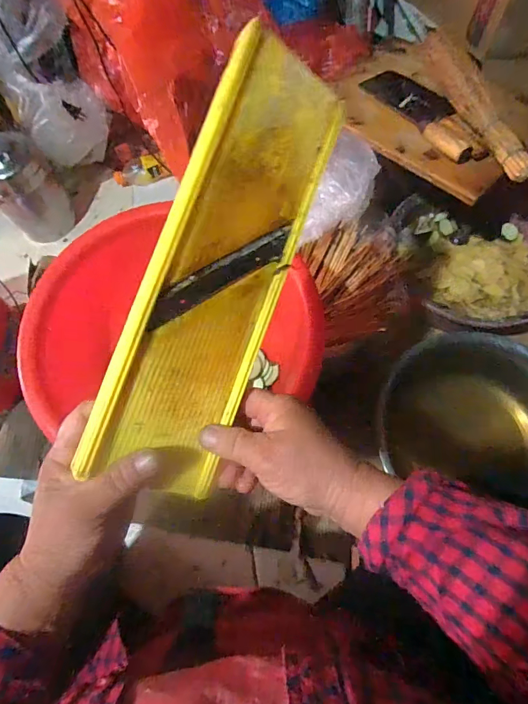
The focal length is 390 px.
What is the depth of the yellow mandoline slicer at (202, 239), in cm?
29.5
